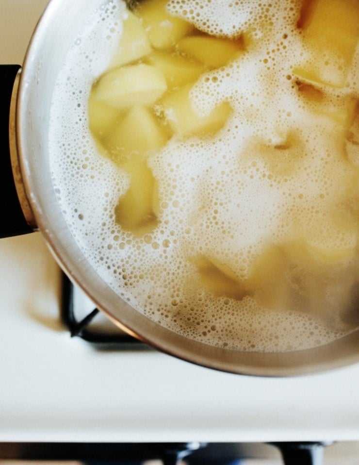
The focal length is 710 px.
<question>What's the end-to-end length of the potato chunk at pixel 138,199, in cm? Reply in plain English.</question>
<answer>I'd put the potato chunk at pixel 138,199 at 4.8 cm.</answer>
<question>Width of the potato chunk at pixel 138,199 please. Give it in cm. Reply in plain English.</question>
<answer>Something like 2.4 cm.</answer>
